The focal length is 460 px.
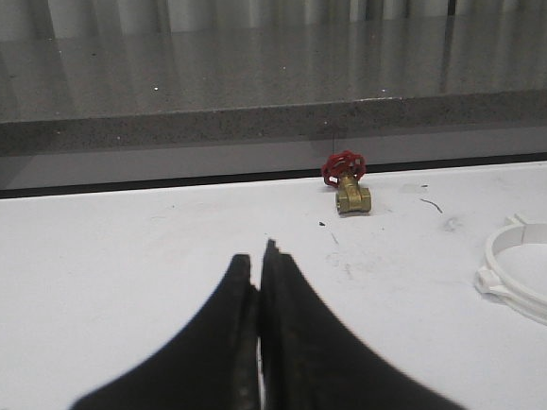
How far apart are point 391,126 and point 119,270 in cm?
35.0

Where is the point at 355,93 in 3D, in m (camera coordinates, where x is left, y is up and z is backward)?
(-0.101, 0.137, -0.567)

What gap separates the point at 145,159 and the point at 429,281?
0.355 m

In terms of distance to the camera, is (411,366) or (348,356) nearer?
(348,356)

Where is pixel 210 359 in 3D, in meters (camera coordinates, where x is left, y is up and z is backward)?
(0.010, -0.024, -0.073)

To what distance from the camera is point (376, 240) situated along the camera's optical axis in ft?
1.497

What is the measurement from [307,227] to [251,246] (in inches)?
2.56

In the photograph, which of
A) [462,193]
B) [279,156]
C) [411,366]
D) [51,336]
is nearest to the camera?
[411,366]

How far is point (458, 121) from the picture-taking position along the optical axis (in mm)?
560

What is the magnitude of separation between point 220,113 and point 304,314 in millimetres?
473

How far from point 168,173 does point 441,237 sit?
32.7 centimetres

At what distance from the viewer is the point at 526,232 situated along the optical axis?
43.7 centimetres

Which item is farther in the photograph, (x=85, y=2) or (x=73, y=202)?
(x=85, y=2)

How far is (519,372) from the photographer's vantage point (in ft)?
1.029

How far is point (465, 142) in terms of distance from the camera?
0.579m

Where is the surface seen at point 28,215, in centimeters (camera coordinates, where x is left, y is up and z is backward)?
(27.9, -1.2, -52.8)

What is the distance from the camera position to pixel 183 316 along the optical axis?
1.228 ft

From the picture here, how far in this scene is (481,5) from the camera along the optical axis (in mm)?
1174

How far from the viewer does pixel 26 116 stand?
0.545m

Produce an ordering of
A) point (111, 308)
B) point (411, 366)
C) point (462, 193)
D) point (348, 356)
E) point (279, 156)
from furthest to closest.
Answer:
1. point (279, 156)
2. point (462, 193)
3. point (111, 308)
4. point (411, 366)
5. point (348, 356)

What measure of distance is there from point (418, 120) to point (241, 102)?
0.215 metres

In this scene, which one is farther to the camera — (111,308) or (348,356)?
(111,308)

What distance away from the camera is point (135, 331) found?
1.188ft
